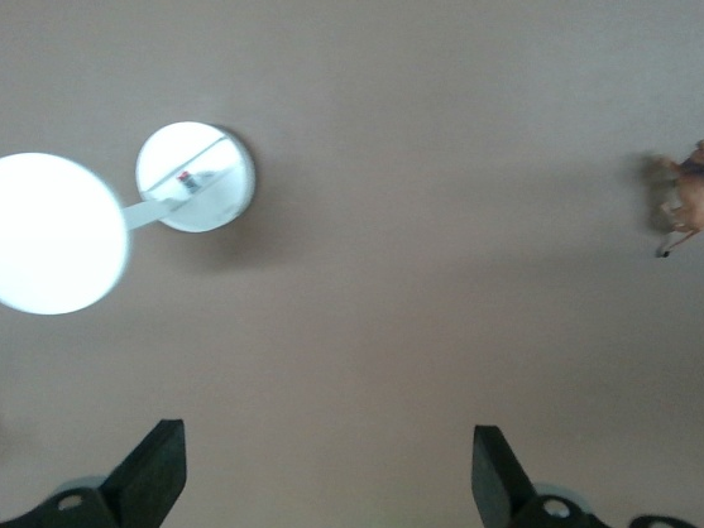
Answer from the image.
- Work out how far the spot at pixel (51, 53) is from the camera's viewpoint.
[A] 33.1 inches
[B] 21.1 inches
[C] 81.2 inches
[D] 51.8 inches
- B
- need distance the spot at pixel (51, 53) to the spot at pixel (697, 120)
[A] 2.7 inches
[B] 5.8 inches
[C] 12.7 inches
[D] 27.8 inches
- D
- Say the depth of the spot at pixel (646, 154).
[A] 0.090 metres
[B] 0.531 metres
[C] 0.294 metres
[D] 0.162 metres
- B
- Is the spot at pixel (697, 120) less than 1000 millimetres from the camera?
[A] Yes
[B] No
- A
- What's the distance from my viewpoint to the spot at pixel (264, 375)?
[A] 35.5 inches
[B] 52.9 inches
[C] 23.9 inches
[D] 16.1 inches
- C
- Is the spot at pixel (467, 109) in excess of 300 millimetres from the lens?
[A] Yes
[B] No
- A
